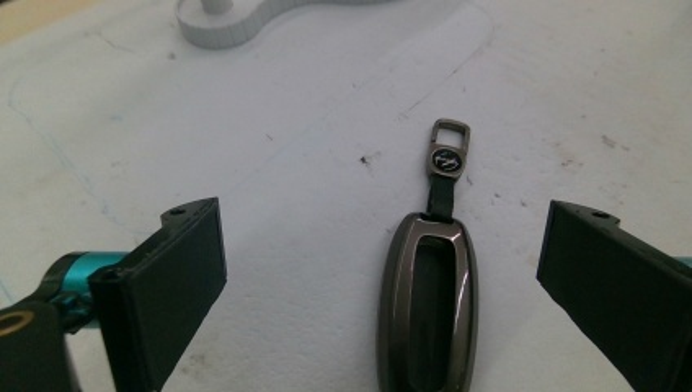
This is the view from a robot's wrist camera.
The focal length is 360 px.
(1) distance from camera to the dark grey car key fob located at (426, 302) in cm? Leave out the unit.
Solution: 14.8
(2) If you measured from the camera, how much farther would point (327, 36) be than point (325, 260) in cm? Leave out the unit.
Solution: 7.9
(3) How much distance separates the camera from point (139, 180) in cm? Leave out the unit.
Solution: 19.4
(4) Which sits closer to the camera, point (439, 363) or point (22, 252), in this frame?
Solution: point (439, 363)
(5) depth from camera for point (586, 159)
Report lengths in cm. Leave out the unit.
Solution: 20.2
